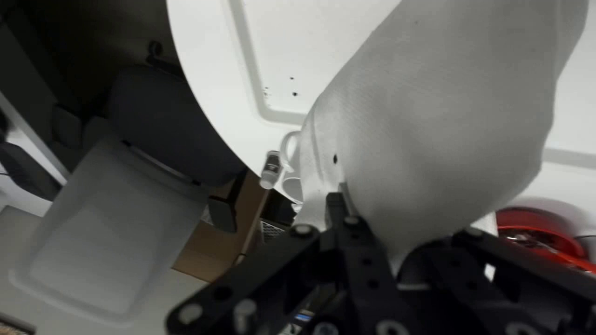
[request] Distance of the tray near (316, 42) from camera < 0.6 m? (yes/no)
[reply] Yes
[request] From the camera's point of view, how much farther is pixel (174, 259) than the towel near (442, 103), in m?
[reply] 1.039 m
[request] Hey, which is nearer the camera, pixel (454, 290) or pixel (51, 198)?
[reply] Pixel (454, 290)
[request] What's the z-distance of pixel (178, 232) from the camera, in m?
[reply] 1.184 m
